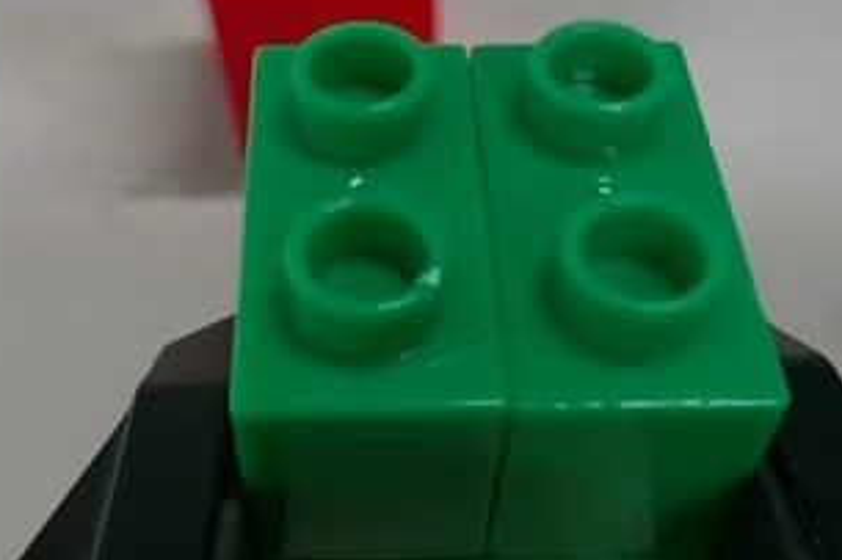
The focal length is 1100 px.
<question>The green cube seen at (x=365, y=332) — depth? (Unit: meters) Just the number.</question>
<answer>0.066</answer>
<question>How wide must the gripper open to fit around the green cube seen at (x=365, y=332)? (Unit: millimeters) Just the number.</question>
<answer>16</answer>
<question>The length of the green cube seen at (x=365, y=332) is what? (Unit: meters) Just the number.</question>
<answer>0.038</answer>
